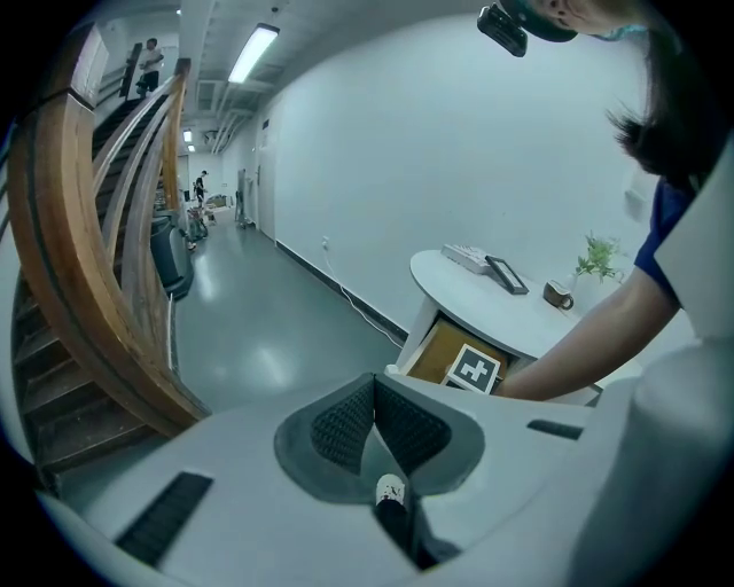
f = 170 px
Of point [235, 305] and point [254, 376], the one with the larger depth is point [235, 305].
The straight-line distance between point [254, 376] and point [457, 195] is 1410 millimeters.
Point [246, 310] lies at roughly 1187 millimeters from the camera.
